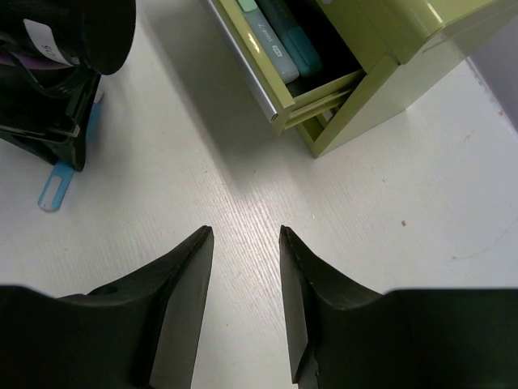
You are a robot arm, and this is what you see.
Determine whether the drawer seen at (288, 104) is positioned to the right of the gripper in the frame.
Yep.
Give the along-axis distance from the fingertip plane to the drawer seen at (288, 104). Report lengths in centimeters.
11.4 centimeters.
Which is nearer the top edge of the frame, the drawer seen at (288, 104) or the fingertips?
The drawer seen at (288, 104).
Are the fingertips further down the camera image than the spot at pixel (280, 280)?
Nope.
